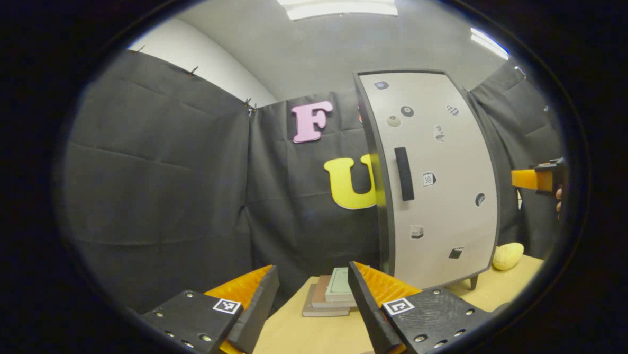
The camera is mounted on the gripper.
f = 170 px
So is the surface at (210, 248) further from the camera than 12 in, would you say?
yes
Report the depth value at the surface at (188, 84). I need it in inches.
26.2 in
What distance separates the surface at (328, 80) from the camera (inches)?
90.7 in
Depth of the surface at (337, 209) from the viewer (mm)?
909 mm
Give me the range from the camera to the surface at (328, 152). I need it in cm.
101.8 cm
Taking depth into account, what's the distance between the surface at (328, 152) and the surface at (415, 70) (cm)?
72.2 cm
